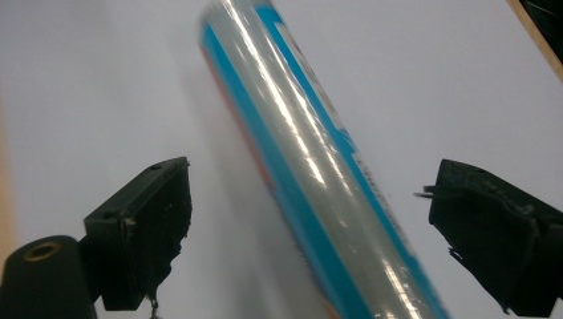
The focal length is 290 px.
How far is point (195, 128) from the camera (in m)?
0.200
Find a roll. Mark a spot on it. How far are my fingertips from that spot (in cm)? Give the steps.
Where the fingertips would meet: pixel (303, 176), depth ≈ 11.2 cm
Roll: pixel (312, 165), depth ≈ 15.1 cm
Ahead = object depth - fingertip depth = 15.1 - 11.2 = 3.9 cm
Right of the fingertips ≈ 0.8 cm
Down from the fingertips ≈ -0.3 cm
Straight-line distance = √(ahead² + right² + down²) = √(3.9² + 0.8² + (-0.3)²) = 4.0 cm
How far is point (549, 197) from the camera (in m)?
0.261
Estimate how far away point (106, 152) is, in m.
0.181
